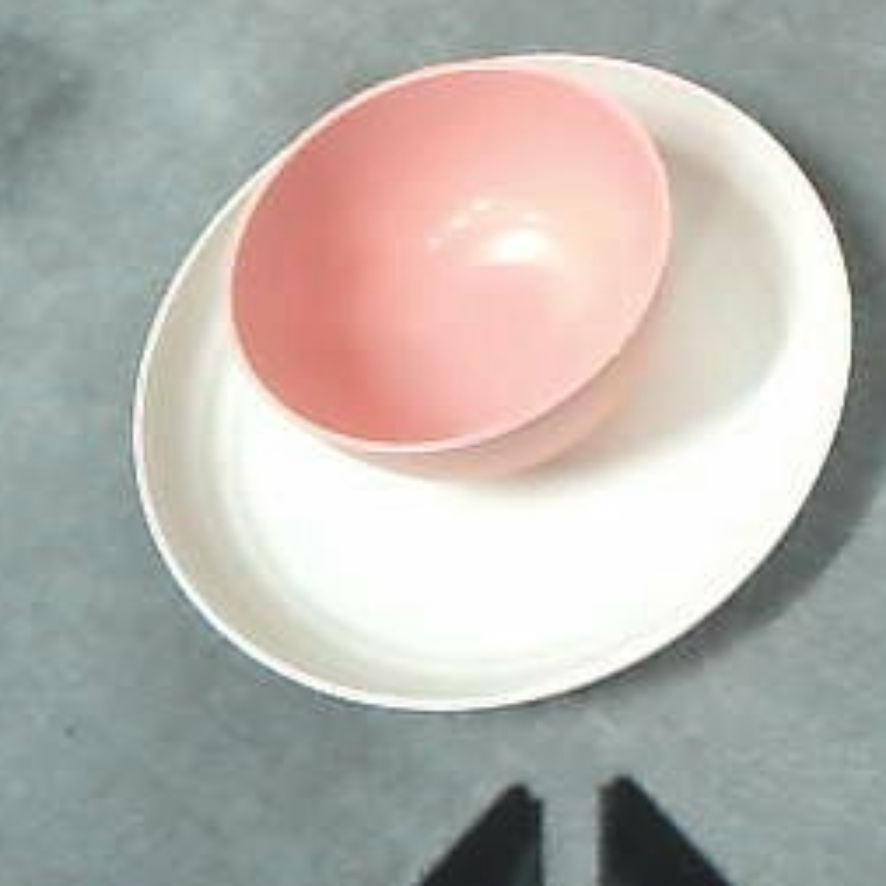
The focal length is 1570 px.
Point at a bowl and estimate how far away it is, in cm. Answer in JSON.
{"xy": [453, 243], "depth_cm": 45.5}
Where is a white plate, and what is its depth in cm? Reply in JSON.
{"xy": [383, 586], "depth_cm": 42.7}
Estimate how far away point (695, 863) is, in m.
0.107
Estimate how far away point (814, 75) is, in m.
0.476
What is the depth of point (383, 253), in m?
0.449
